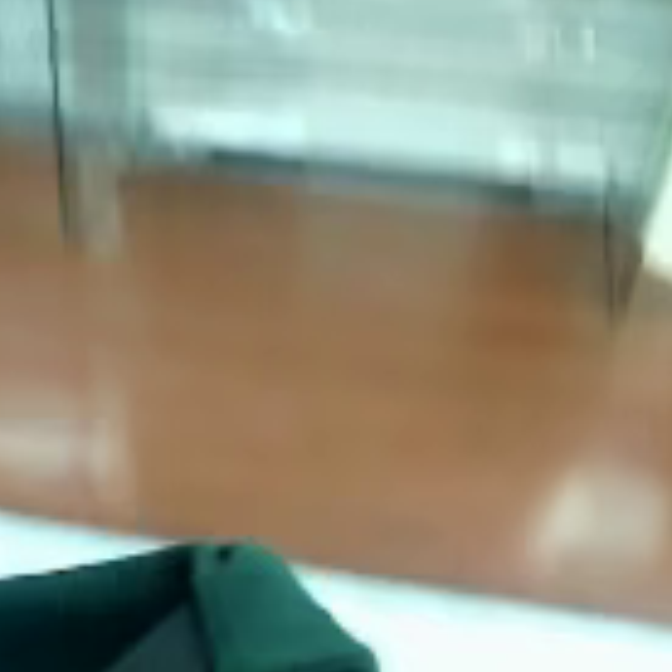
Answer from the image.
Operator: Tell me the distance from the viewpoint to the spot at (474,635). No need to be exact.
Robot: about 0.92 m
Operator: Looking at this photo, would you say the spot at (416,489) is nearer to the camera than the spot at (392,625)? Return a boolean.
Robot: false
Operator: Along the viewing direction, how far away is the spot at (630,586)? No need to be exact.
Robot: about 1.00 m
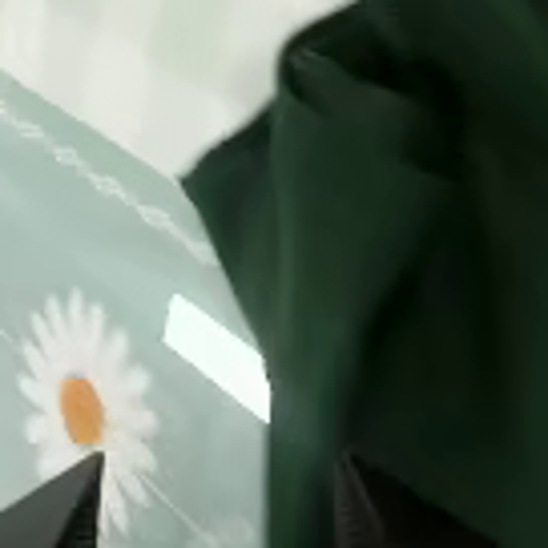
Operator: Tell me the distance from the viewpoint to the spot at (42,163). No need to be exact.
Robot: about 0.46 m
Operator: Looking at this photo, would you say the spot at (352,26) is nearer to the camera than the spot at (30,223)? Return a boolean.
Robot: true
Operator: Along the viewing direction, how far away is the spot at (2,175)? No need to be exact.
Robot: about 0.50 m
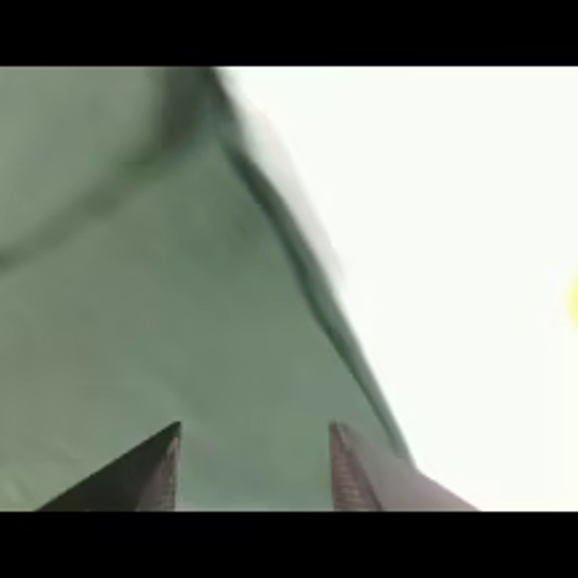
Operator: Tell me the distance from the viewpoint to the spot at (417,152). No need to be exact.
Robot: about 0.21 m
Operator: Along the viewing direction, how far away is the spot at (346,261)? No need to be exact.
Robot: about 0.24 m
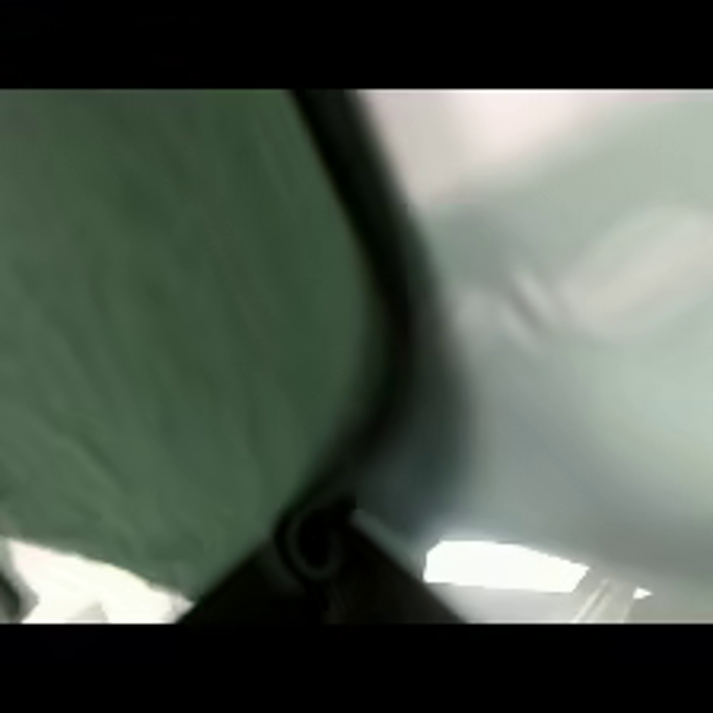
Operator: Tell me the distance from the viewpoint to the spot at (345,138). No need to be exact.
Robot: about 0.14 m
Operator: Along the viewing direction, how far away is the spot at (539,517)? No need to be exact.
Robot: about 0.15 m
